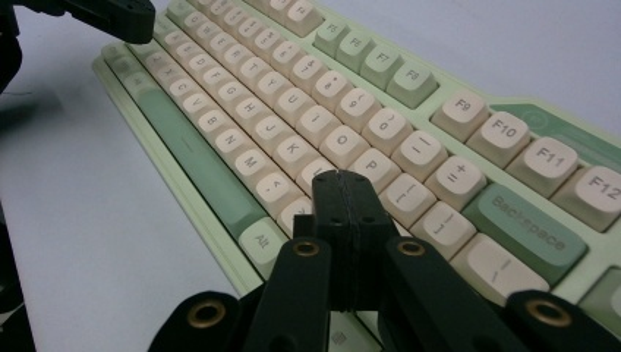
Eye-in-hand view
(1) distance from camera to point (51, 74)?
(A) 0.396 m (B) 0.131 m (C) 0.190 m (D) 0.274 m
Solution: (D)
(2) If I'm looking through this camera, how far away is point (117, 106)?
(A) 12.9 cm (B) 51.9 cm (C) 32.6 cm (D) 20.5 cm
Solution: (D)
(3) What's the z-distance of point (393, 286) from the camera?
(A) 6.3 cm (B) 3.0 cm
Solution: (A)
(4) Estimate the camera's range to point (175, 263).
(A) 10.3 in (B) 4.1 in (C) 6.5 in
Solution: (C)
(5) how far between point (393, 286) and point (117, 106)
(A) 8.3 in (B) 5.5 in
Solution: (A)
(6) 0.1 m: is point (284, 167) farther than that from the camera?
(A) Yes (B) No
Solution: (A)
